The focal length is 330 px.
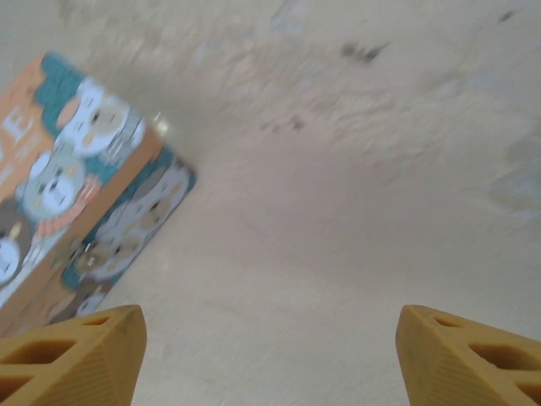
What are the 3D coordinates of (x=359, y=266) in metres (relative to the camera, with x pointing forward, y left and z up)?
(0.205, -0.055, -0.040)

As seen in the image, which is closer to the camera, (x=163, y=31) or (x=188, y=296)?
(x=188, y=296)

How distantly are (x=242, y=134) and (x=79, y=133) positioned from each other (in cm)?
11.0

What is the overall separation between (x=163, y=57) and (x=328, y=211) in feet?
0.699

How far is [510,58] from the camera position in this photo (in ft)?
0.725

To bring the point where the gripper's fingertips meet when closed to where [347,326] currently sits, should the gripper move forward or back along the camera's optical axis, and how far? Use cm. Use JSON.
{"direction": "forward", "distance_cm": 10.3}

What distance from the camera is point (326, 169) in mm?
230

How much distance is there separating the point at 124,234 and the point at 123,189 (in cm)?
3.9

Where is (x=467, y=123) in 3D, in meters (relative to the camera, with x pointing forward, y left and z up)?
(0.215, -0.128, 0.052)

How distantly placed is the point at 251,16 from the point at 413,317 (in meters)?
0.289

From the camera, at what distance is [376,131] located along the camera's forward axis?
0.752 feet

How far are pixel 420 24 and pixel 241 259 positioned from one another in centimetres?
21.8

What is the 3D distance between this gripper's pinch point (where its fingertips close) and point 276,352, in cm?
12.2

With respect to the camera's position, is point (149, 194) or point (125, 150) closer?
point (125, 150)

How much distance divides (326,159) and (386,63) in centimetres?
8.7

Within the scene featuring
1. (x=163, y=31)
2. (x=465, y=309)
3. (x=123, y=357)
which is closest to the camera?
(x=123, y=357)

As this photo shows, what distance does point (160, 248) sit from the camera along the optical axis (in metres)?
0.244

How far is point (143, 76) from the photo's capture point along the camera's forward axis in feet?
0.992

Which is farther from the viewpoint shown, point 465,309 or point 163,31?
point 163,31

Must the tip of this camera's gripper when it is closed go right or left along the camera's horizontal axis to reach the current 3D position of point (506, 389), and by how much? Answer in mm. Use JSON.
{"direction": "right", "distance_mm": 39}

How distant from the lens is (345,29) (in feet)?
0.860

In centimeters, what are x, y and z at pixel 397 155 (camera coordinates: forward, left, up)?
(22.0, -8.4, 3.1)

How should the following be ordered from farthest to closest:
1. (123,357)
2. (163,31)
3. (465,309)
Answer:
1. (163,31)
2. (465,309)
3. (123,357)

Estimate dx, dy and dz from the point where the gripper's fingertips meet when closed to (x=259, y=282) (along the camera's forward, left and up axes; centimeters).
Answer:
(12.4, 0.9, -1.7)

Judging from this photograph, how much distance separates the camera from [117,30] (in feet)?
1.089

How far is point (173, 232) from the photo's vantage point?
245 mm

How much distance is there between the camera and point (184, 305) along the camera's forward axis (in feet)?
0.741
